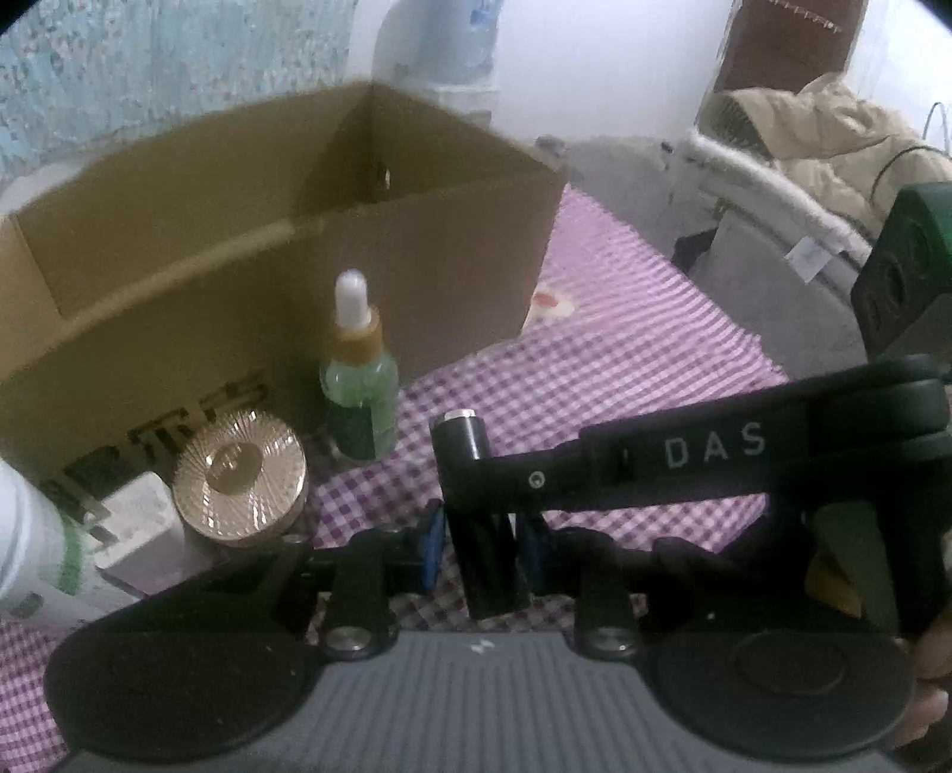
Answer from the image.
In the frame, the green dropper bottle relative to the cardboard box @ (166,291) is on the right.
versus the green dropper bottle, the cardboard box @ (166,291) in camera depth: closer
